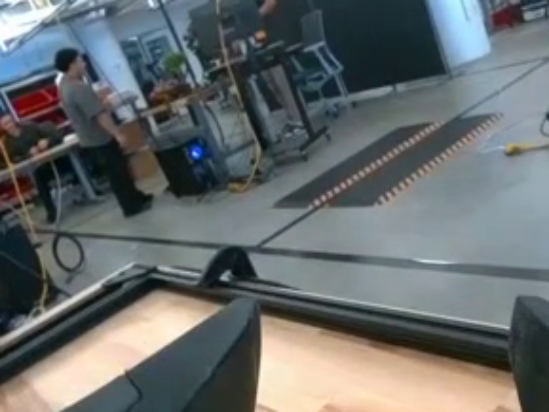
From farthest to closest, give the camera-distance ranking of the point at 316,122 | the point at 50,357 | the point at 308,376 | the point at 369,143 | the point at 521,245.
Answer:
the point at 316,122 > the point at 369,143 > the point at 521,245 > the point at 50,357 > the point at 308,376

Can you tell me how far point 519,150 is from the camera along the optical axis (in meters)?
3.15

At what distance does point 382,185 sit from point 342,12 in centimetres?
218.7

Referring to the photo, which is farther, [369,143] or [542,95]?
[369,143]

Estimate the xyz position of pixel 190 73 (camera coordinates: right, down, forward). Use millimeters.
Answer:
(-652, -1057, 4977)

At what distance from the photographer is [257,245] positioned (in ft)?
10.84

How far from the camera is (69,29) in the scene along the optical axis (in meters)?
5.03

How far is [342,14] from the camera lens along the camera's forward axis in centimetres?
505.9

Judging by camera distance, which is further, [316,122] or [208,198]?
[316,122]

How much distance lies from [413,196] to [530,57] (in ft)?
7.49

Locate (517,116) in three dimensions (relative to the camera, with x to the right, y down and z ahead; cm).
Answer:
(149.7, -54.8, 365.5)

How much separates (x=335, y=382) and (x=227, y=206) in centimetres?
389.8

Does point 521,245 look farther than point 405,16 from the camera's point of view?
No

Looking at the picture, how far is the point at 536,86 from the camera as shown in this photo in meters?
4.09

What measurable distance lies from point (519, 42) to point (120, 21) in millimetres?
3340

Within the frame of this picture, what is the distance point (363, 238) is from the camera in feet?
9.42

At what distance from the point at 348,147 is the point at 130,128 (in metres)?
1.71

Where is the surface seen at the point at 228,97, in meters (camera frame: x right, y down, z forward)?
(-0.346, -0.851, 4.900)

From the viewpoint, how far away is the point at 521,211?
2.49 m

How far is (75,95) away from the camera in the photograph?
472.3 cm

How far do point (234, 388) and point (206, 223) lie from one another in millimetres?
4030

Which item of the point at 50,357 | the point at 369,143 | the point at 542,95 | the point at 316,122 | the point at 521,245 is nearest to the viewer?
the point at 50,357

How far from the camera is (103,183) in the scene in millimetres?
5365
